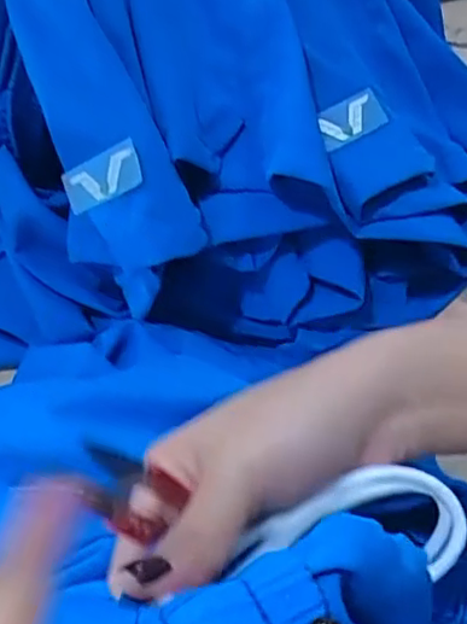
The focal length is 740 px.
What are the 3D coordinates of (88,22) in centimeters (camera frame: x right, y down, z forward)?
(-7.7, -15.6, 41.7)

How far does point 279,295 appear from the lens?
1.560ft

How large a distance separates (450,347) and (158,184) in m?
0.200

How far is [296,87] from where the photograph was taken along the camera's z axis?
17.56 inches

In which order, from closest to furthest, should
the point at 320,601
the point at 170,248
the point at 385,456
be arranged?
the point at 320,601
the point at 385,456
the point at 170,248

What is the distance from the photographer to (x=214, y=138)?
0.451 metres

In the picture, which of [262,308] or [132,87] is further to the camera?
[262,308]

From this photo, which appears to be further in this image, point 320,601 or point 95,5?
point 95,5

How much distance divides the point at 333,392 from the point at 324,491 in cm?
3.7

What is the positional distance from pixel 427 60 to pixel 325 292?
167 millimetres

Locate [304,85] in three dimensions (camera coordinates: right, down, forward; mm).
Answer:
(43, -134, 446)

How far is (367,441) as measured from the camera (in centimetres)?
27.6

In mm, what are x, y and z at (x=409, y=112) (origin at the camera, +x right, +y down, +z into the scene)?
(113, -127, 475)

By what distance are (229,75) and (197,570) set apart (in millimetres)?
309

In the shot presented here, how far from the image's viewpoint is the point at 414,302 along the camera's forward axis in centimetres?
49.8

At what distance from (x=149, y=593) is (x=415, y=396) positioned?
0.121m

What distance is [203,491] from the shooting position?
258mm

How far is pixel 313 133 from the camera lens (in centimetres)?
43.1

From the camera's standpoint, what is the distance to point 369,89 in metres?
0.460

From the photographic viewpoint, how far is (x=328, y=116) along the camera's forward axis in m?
0.449

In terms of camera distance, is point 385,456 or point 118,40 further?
point 118,40

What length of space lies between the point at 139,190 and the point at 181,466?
18.5cm

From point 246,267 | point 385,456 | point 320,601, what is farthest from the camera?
point 246,267
